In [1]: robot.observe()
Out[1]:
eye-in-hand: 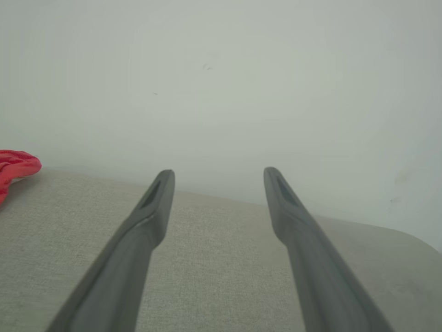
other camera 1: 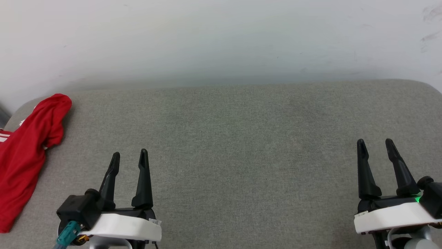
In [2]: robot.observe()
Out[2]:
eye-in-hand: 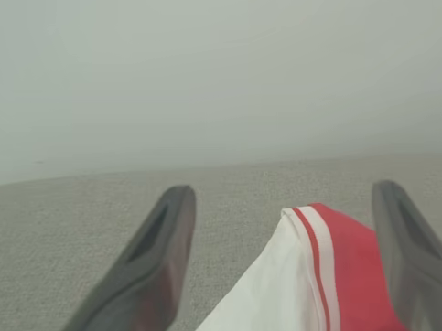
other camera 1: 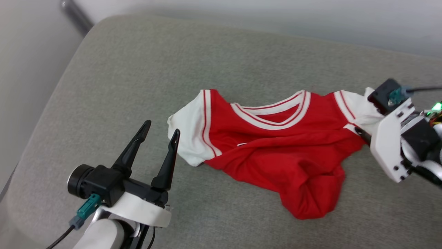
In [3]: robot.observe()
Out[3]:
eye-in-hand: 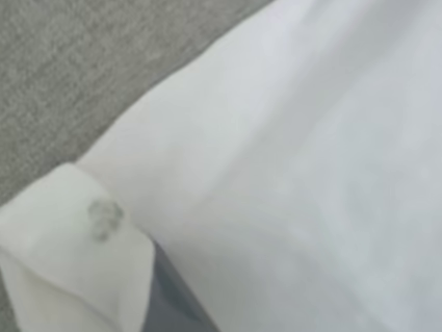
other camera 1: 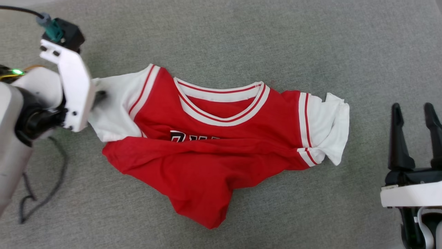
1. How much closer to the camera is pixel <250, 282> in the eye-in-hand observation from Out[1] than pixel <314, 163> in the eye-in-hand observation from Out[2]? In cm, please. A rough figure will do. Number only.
15
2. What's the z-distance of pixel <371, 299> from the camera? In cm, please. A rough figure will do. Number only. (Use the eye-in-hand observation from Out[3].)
11
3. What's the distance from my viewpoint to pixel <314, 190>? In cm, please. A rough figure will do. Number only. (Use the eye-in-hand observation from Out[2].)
40
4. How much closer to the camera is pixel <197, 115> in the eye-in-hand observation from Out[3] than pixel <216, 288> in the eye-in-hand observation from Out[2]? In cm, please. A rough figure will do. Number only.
19
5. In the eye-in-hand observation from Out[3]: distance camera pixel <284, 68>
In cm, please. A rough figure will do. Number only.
12
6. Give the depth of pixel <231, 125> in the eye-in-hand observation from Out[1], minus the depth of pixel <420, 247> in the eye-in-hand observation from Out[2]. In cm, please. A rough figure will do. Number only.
52
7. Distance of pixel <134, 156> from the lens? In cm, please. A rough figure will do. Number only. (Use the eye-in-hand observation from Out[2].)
66
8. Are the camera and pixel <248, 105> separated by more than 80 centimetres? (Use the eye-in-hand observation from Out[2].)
Nope
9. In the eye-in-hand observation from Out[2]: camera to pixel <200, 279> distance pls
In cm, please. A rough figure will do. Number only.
31
